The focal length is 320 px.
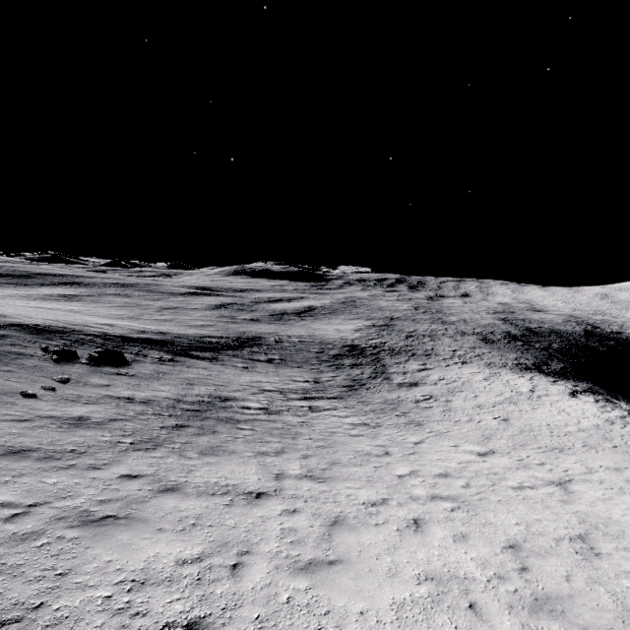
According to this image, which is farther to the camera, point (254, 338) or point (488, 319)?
point (488, 319)

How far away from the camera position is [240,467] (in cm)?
1000

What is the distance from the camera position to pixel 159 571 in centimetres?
514

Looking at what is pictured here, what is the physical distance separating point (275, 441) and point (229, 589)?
816cm

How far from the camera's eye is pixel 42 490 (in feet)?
21.9

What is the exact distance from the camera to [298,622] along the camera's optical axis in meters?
4.59

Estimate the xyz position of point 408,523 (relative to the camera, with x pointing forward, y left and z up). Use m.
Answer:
(7.97, -2.35, -5.27)

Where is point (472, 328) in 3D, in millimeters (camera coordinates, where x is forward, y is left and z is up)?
(60031, -30109, -2533)

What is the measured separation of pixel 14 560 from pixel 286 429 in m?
11.0

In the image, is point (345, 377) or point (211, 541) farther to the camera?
point (345, 377)

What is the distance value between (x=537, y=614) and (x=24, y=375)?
1934 cm

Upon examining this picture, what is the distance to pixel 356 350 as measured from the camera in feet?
132

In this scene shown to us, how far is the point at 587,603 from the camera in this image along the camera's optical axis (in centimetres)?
570

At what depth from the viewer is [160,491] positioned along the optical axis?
24.8 ft

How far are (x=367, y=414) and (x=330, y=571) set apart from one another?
15.0 m

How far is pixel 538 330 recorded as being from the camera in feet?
200

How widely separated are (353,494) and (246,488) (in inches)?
123

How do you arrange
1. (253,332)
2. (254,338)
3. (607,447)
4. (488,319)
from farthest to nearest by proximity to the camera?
(488,319)
(253,332)
(254,338)
(607,447)

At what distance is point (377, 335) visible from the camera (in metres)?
51.0

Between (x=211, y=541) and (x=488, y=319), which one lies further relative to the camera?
(x=488, y=319)

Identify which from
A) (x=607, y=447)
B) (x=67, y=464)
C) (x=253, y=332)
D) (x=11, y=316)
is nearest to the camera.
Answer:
(x=67, y=464)

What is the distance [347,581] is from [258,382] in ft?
62.4

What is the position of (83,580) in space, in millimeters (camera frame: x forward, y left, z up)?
(4684, 3447, -3944)
